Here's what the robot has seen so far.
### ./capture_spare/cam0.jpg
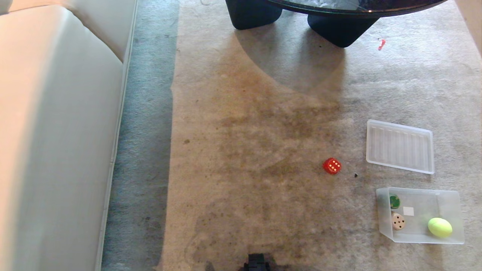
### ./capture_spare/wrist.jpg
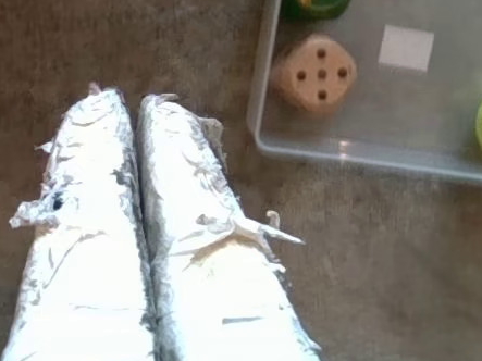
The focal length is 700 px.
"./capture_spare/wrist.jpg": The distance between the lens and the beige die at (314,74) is 55 centimeters.
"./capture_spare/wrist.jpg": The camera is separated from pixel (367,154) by 61 centimeters.
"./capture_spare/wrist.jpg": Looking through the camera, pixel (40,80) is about 55 centimeters away.
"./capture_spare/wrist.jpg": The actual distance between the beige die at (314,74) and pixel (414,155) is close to 13 centimeters.
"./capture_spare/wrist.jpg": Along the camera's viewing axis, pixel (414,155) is 63 centimeters out.
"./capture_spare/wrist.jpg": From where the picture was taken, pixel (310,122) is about 59 centimeters away.
